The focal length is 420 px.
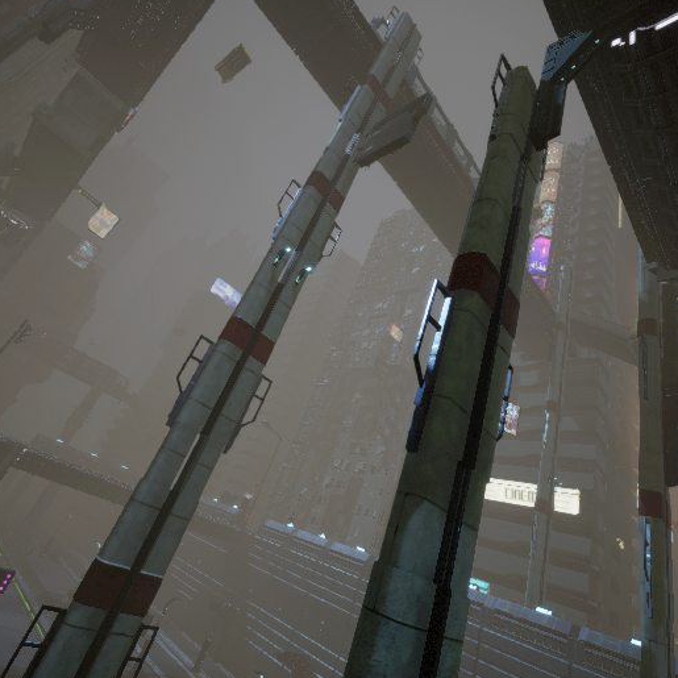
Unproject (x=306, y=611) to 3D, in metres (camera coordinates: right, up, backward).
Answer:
(-3.05, -26.08, -41.60)

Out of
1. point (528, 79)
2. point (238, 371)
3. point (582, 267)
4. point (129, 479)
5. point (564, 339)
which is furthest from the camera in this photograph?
point (129, 479)

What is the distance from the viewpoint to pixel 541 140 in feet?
37.6

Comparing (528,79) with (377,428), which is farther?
(377,428)

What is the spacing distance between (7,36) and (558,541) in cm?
5902

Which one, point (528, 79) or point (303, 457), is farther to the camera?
point (303, 457)

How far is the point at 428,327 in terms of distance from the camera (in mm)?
73126

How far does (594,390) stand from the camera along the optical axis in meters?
47.0

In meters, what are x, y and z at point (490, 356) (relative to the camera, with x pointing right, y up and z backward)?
(3.22, -0.35, -8.82)

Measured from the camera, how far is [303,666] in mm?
37646

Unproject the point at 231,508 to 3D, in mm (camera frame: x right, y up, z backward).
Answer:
(-14690, -23221, -59357)

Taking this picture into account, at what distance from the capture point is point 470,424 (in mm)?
8193

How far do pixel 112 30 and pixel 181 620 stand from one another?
61591 millimetres

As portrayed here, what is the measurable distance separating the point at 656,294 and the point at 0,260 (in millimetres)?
81501

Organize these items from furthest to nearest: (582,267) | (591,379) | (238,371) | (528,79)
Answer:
(582,267) → (591,379) → (238,371) → (528,79)

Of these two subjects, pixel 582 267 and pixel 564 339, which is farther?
pixel 582 267

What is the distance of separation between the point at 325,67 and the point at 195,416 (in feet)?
87.4

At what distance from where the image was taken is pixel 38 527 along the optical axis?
82.2m

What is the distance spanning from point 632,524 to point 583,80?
2062 inches

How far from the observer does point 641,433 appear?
62.8 ft

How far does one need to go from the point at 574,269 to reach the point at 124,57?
53.9 m

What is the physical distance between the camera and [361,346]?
77.8 m

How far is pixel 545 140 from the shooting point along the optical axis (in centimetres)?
1142
